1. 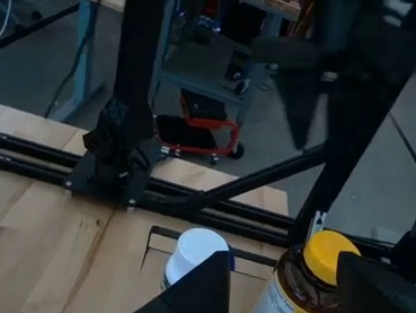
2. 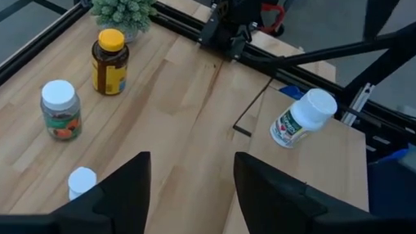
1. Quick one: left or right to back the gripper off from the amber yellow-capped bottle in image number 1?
Left.
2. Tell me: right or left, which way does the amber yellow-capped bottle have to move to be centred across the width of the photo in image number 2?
Right.
